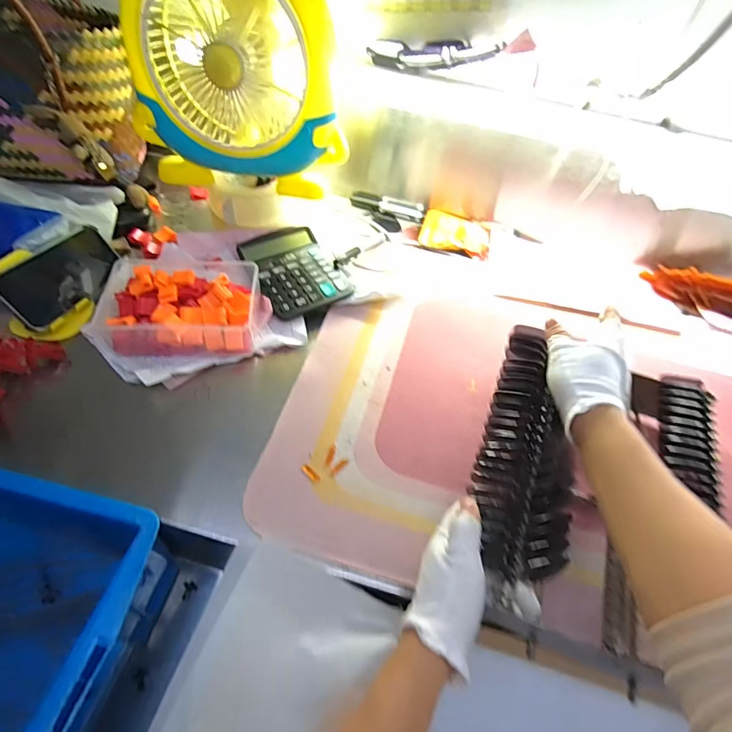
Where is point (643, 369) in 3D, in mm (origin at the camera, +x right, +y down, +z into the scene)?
(405, 5, 647)

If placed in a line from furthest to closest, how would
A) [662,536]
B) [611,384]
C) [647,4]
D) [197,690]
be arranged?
1. [647,4]
2. [611,384]
3. [197,690]
4. [662,536]

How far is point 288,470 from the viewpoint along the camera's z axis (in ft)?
1.536

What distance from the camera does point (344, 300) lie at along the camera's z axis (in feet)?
2.019

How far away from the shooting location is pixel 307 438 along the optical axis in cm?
49.3

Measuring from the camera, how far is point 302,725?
0.355 meters

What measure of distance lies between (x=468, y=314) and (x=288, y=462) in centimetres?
33.1

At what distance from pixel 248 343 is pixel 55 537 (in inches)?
12.92

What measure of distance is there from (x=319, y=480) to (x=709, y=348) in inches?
23.52

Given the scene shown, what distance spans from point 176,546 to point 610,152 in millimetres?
805

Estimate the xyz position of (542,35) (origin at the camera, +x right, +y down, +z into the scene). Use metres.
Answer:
(0.225, -0.422, 0.567)

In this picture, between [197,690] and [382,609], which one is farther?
[382,609]

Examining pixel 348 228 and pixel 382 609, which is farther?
pixel 348 228

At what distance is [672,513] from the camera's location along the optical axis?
0.303 meters

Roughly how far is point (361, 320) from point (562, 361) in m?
0.271

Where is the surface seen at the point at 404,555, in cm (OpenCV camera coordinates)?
(3.7, 18.3, 42.9)

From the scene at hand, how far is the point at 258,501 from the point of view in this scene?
1.446 feet

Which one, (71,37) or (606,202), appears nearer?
(71,37)

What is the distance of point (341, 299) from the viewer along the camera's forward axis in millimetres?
615

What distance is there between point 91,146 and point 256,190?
0.251m

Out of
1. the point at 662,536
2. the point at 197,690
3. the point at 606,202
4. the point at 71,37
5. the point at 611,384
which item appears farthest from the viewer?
the point at 606,202

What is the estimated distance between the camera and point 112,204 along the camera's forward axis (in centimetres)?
65.3

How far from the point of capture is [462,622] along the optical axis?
32.8 centimetres
